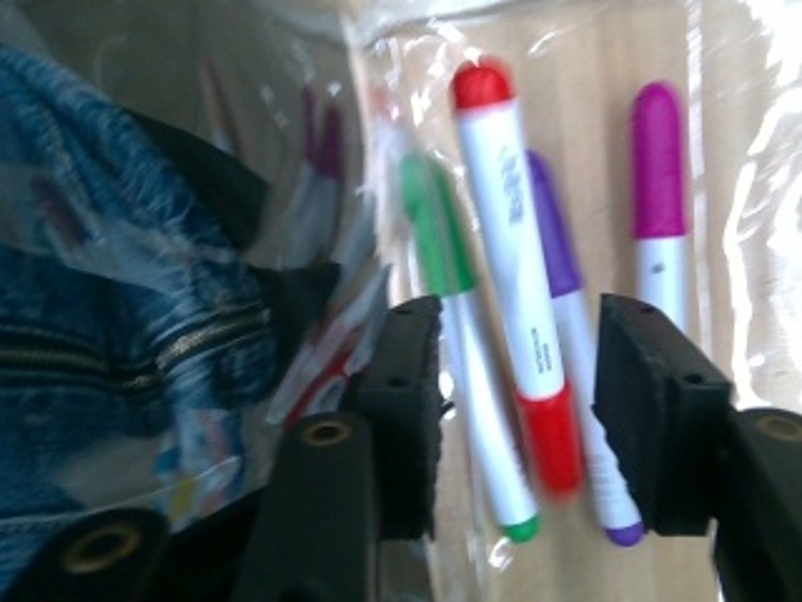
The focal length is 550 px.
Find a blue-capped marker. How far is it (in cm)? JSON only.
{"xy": [615, 507], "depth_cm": 18.0}
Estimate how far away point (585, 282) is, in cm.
18.4
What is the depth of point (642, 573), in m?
0.195
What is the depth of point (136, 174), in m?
0.239
